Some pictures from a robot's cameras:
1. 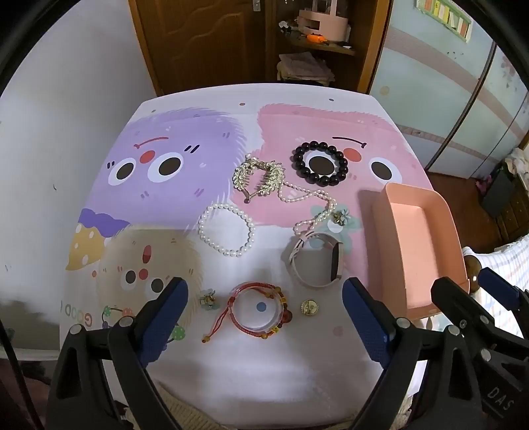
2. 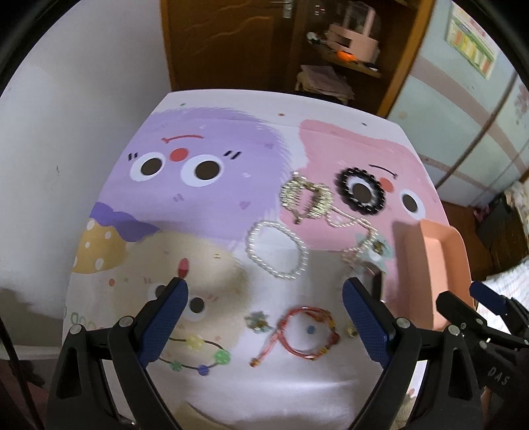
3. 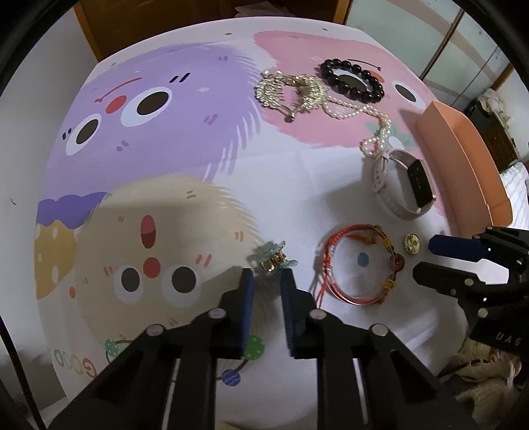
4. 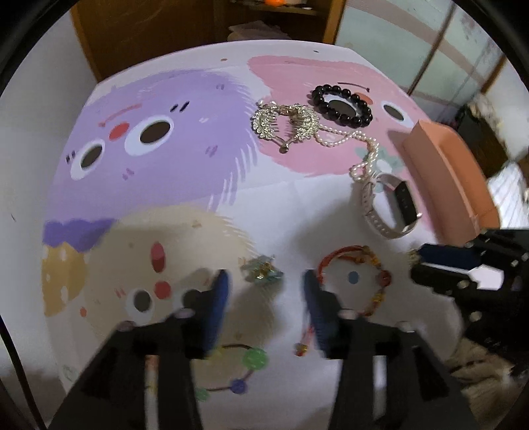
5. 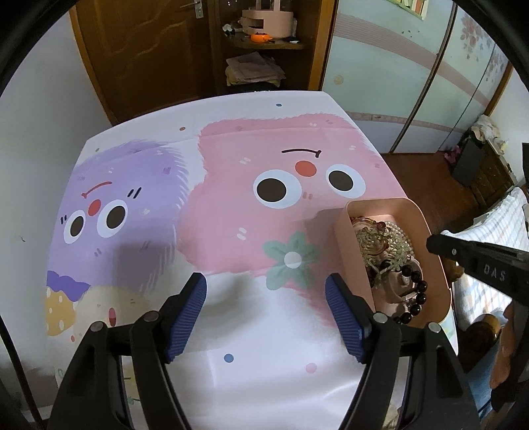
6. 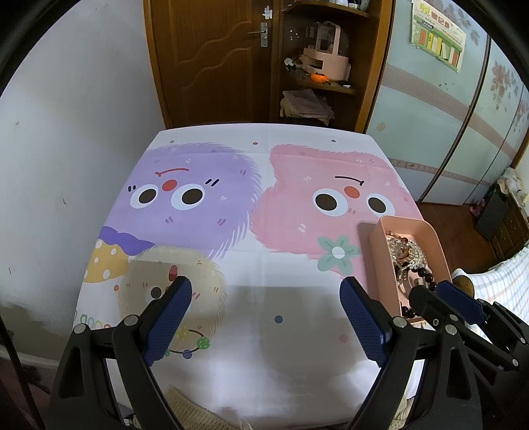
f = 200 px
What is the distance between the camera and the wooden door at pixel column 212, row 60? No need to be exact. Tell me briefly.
Roughly 40 inches.
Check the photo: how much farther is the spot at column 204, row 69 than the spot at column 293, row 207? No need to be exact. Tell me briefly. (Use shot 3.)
By about 2 inches.
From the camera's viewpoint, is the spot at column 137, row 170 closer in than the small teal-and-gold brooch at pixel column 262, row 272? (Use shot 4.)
No.
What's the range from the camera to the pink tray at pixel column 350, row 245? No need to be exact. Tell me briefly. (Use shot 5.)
8 inches, roughly.
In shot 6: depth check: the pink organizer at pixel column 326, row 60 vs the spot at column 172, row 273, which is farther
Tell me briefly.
My answer is the pink organizer at pixel column 326, row 60.
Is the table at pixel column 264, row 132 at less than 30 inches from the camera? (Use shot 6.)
Yes.
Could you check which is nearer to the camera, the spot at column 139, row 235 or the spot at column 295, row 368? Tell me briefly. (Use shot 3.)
The spot at column 295, row 368 is closest.
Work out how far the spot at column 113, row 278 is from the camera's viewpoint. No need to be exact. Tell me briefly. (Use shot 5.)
Close to 8 inches.
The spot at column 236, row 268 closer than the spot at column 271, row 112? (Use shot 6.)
Yes.
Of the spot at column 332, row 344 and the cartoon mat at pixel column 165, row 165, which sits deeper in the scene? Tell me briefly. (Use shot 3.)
Looks like the cartoon mat at pixel column 165, row 165.
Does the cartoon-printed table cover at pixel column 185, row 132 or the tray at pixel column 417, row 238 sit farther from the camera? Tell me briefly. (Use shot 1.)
It's the cartoon-printed table cover.
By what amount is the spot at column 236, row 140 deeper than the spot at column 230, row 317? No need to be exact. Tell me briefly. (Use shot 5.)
Close to 5 inches.
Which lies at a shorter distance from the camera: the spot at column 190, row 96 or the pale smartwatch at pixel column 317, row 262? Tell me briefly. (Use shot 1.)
The pale smartwatch at pixel column 317, row 262 is closer to the camera.
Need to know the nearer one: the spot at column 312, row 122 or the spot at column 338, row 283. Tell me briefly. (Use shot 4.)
The spot at column 338, row 283 is closest.
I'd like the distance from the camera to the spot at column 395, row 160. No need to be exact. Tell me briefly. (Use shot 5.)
The camera is 50 inches from the spot at column 395, row 160.
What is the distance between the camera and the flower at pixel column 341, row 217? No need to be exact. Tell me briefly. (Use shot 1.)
About 10 inches.
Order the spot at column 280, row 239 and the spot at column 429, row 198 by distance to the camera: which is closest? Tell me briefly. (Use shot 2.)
The spot at column 280, row 239, I think.
